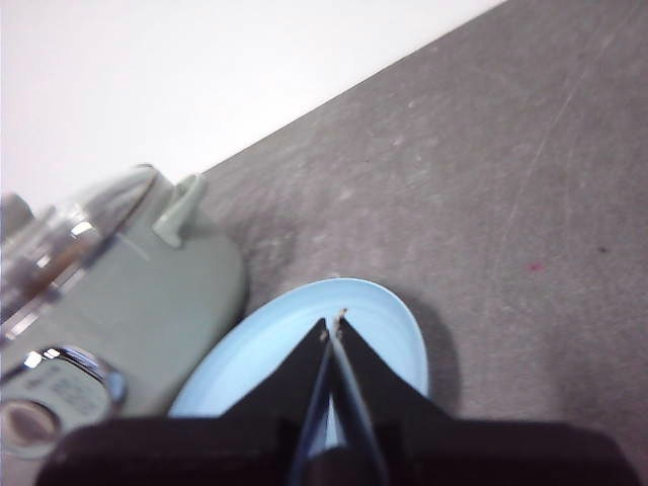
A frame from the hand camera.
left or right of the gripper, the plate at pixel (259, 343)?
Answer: Easy: left.
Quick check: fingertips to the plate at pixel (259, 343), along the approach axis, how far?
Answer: 7.5 inches more.
